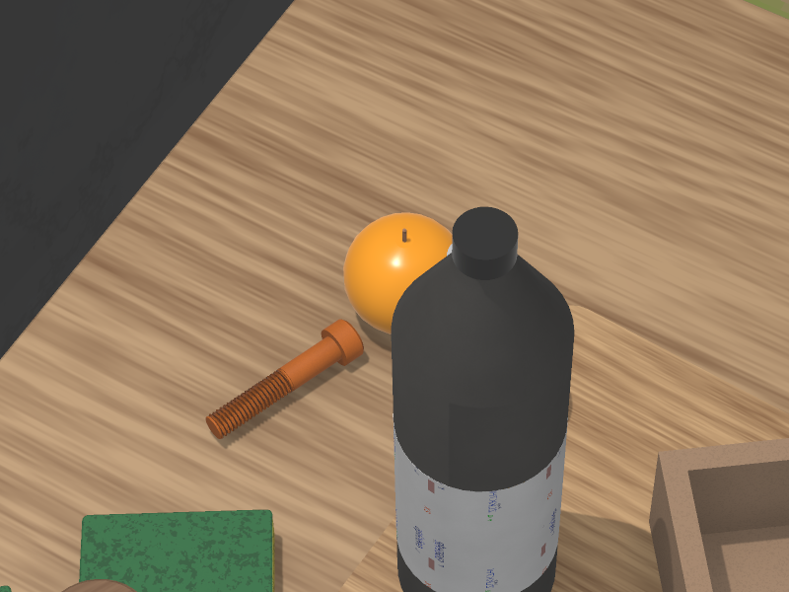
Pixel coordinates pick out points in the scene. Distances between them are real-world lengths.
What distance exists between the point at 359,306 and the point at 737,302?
22.8cm

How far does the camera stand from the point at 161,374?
1.479 meters

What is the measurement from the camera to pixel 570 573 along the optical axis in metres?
1.398

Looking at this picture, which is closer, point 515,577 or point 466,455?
point 466,455

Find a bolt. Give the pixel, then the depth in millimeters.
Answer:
(289, 377), 1454 millimeters

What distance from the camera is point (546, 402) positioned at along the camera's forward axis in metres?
1.204

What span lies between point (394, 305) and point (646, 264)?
0.557ft

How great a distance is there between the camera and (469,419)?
1.195 m

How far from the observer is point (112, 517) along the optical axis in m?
1.394

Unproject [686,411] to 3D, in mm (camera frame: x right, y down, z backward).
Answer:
(169, 67, -1457)

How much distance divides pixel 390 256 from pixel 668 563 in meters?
0.240

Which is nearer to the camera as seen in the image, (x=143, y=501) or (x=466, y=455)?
(x=466, y=455)

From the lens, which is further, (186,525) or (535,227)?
(535,227)

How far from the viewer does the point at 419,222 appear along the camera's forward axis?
1461 millimetres

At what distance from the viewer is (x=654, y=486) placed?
1.382 meters

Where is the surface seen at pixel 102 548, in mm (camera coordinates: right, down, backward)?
(-160, 138, -1383)

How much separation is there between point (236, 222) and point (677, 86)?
29.4cm

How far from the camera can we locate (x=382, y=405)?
1.465 meters
